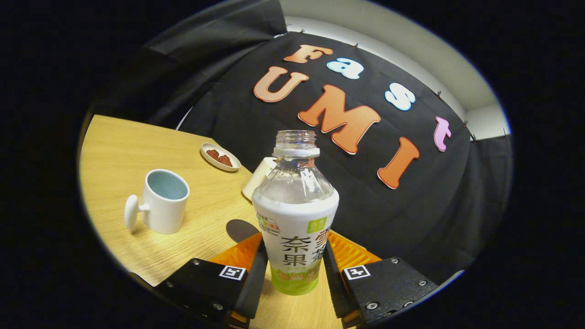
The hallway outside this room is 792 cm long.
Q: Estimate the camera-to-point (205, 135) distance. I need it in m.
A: approximately 0.83 meters
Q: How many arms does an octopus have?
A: Eight arms
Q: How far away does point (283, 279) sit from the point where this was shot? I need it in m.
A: approximately 0.11 meters
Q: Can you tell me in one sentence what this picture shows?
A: A gripper is at a wooden table with a plastic bottle between its jaws, a mug and a small dish nearby, and colorful letters on a black backdrop behind.
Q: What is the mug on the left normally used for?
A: It is normally used for drinking hot beverages such as coffee or tea.
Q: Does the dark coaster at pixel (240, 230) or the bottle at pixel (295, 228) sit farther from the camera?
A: the dark coaster
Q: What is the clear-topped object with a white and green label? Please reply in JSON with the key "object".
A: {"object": "bottle"}
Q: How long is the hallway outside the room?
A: 792 cm
